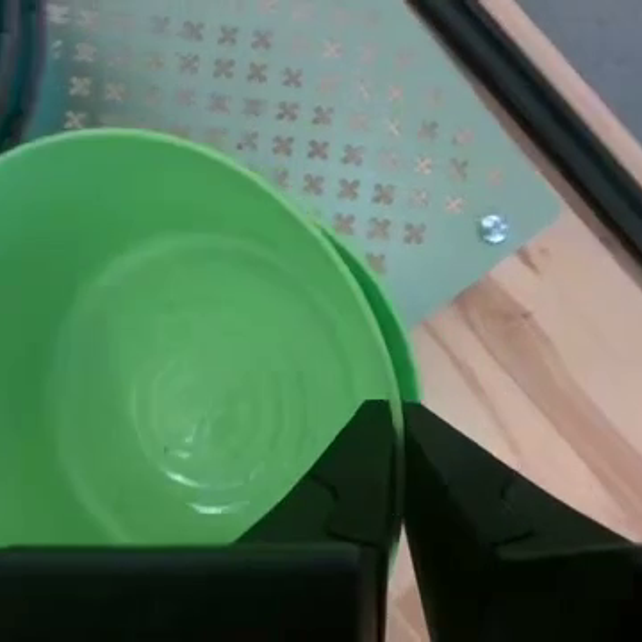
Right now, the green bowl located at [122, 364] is 0.071 metres from the gripper tips.
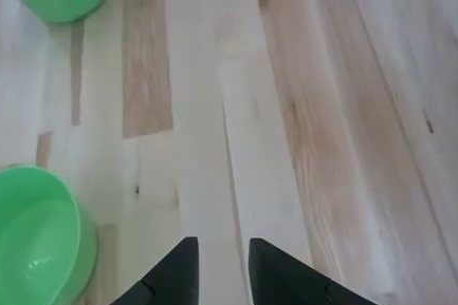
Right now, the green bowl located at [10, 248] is 0.244 metres from the gripper tips.
